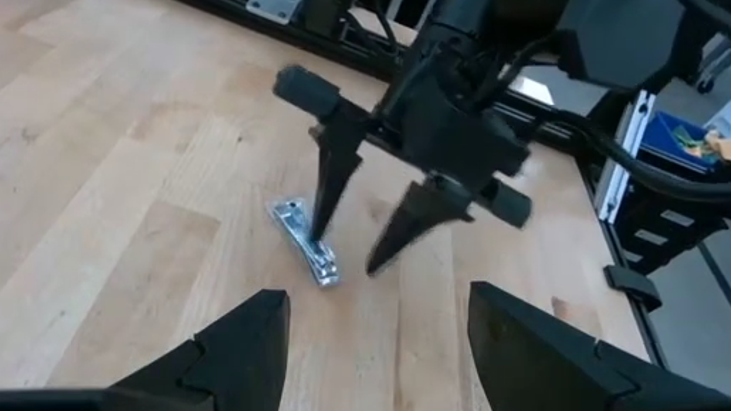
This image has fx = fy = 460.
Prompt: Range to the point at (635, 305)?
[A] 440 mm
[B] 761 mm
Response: [A] 440 mm

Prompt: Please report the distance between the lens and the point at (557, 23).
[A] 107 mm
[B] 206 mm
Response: [B] 206 mm

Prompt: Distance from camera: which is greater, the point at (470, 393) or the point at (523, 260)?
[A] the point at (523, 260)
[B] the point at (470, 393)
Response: [A] the point at (523, 260)

